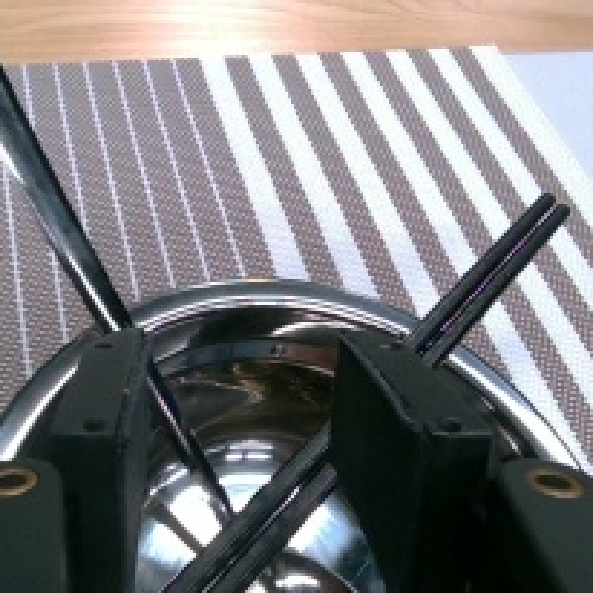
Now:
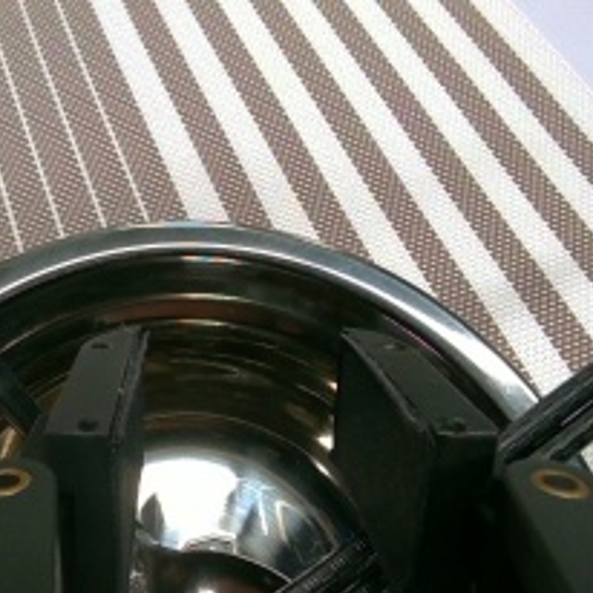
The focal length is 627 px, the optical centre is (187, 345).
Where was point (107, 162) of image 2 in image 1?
[211, 217]
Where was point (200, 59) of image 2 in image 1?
[295, 141]
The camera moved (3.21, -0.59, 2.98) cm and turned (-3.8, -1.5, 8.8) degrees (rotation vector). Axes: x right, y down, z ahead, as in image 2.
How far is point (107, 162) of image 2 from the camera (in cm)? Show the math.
Match in image 1: (211, 217)
Lens distortion: small
Without the rotation = (211, 217) rotated by (3.8, 1.5, -8.8) degrees = (204, 170)
Shift in x = 204 - 107 = 97 px
Pixels from centre = 204 - 187 = 17 px
Depth = (focal length × move right - pixels from centre × move ahead) / shift = (627 × 3.21 - 17 × 2.98) / 97 = (2012.67 - 50.66) / 97 = 1962.01 / 97 = 20.2 cm
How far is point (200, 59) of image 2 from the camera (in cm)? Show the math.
Match in image 1: (295, 141)
Lens distortion: small
Without the rotation = (295, 141) rotated by (3.8, 1.5, -8.8) degrees = (278, 77)
Shift in x = 278 - 200 = 78 px
Pixels from centre = 278 - 187 = 91 px
Depth = (focal length × move right - pixels from centre × move ahead) / shift = (627 × 3.21 - 91 × 2.98) / 78 = (2012.67 - 271.18) / 78 = 1741.49 / 78 = 22.3 cm
